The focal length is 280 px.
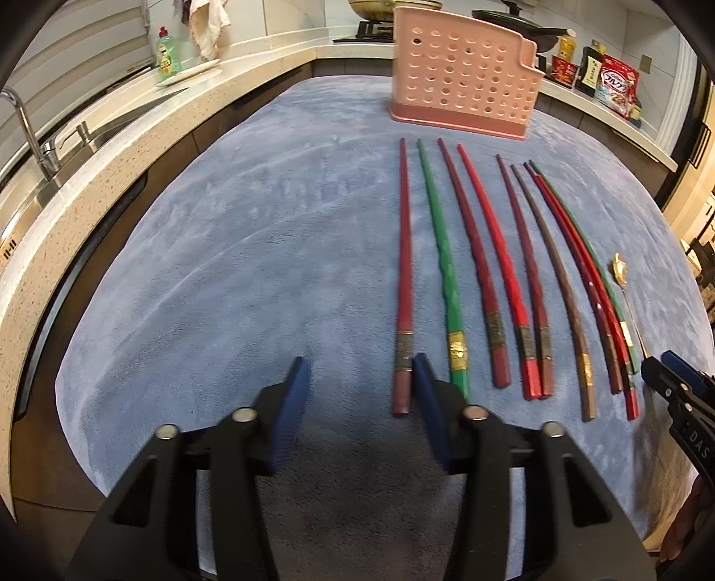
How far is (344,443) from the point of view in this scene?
4.09 inches

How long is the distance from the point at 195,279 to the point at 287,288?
63 mm

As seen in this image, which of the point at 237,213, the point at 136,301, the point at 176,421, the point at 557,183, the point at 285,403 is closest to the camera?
the point at 285,403

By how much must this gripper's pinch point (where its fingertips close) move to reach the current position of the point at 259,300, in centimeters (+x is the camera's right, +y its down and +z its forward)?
(-5.3, -3.0, 1.1)

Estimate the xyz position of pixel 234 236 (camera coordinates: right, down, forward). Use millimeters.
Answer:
(-83, -36, 169)

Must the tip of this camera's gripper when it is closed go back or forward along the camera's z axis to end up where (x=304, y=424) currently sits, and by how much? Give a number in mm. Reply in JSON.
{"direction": "back", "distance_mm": 23}

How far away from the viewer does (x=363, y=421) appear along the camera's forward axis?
4.30 inches

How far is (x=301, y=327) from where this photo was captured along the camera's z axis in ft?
0.438

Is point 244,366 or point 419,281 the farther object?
point 419,281

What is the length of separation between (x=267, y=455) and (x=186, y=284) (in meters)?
0.127

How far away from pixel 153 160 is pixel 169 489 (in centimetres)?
32.1

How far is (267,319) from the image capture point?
0.445 ft

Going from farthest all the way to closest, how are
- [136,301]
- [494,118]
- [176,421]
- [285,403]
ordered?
1. [494,118]
2. [136,301]
3. [176,421]
4. [285,403]

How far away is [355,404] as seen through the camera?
0.113 metres

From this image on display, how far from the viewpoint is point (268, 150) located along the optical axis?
0.767ft

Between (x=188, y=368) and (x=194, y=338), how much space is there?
0.017 meters

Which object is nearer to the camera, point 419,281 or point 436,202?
point 419,281

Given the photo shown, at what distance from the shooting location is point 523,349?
0.398 ft

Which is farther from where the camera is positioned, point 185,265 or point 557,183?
point 557,183

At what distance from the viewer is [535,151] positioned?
261 millimetres

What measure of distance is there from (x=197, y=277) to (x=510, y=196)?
242 millimetres

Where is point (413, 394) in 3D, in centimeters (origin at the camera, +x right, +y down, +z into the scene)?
(2.4, 4.6, 11.4)

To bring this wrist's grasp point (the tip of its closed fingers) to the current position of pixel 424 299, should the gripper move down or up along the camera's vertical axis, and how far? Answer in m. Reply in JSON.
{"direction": "up", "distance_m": 0.030}

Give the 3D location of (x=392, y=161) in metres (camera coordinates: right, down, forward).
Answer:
(0.029, -0.112, 0.218)

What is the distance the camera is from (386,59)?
1.738ft

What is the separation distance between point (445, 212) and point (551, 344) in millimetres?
112

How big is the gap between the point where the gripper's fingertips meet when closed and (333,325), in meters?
0.022
